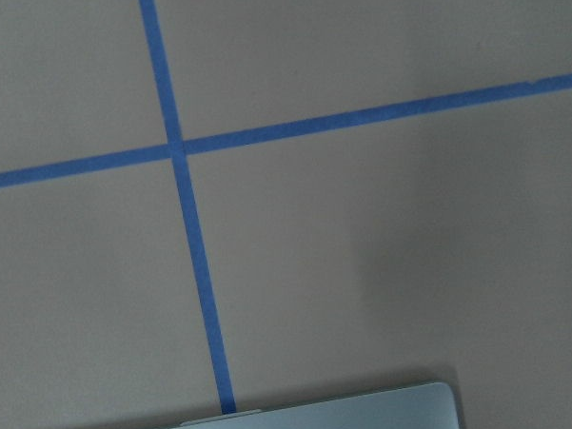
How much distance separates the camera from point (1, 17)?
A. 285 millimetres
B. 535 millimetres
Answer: A
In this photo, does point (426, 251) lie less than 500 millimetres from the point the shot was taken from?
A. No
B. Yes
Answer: B
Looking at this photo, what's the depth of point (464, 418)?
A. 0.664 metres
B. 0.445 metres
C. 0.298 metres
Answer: C
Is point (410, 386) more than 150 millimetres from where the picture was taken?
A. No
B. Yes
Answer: B
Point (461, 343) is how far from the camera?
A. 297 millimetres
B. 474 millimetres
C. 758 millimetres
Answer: A
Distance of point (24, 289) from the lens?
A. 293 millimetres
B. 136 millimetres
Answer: A
